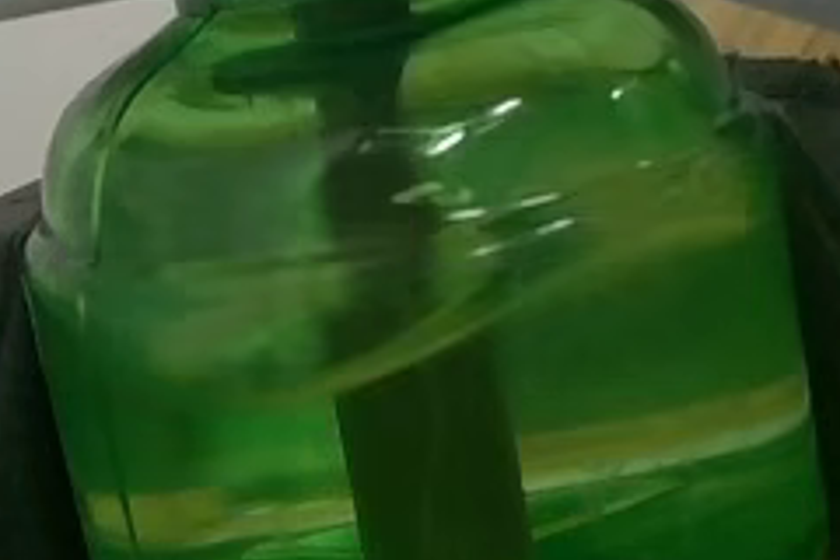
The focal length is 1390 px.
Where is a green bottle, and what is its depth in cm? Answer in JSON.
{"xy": [428, 323], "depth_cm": 6.9}
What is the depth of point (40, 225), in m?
0.083
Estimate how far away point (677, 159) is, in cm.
7.2
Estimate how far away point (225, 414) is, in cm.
7.0
